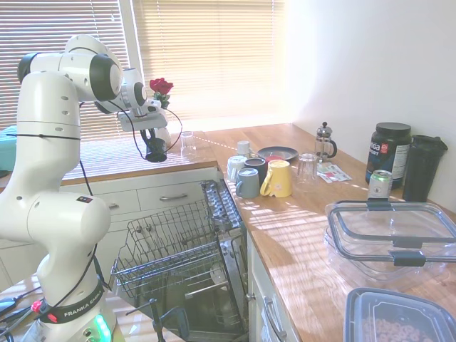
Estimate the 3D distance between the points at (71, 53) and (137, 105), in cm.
41.3
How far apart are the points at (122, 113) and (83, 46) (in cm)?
51.4
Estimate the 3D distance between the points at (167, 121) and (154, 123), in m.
0.052
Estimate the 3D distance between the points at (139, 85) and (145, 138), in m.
0.276
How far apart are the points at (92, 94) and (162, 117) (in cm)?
53.8
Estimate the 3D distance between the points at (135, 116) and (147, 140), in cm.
12.5
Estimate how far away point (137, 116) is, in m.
1.159
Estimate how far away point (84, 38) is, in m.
0.683
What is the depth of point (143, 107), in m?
1.128
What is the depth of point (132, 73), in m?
1.052
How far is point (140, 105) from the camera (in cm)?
104.2
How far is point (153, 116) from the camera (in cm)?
117.5
